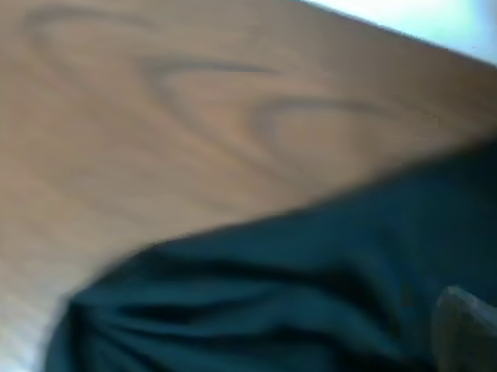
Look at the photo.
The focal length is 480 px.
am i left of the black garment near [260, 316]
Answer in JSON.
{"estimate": true}
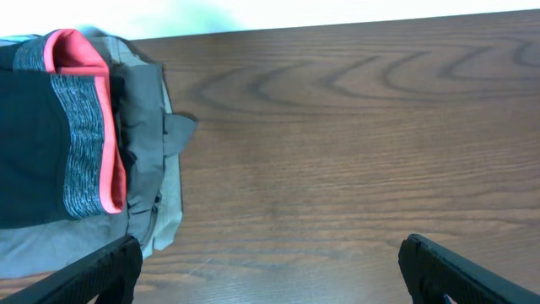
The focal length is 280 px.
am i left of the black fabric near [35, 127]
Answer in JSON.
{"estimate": false}
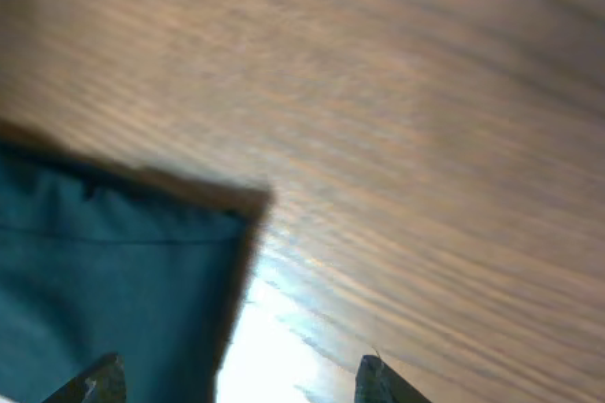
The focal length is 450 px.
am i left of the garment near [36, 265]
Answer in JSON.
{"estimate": false}
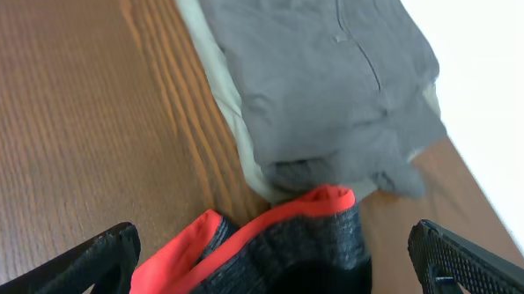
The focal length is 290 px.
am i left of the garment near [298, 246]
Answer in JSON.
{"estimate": true}
